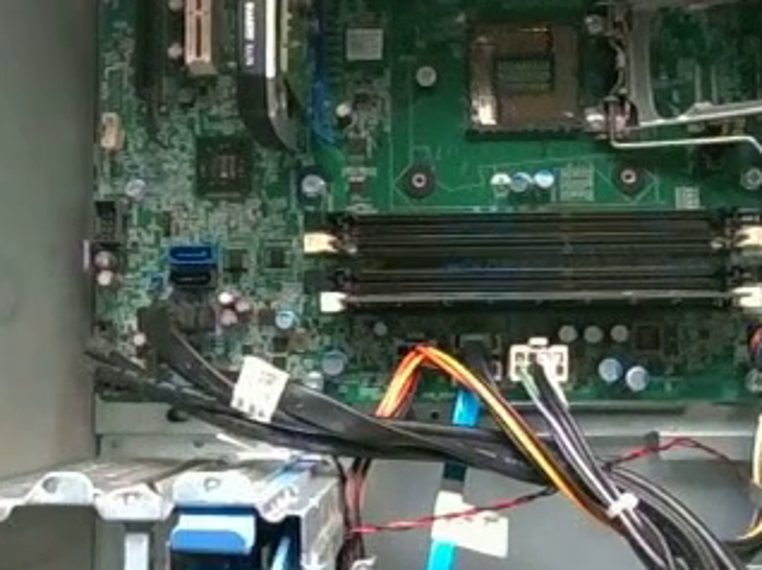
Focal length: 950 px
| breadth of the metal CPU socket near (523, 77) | 0.04 m. |
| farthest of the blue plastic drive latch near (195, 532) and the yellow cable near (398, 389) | The yellow cable. |
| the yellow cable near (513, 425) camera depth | 0.29 m. |
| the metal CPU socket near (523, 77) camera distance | 0.34 m. |
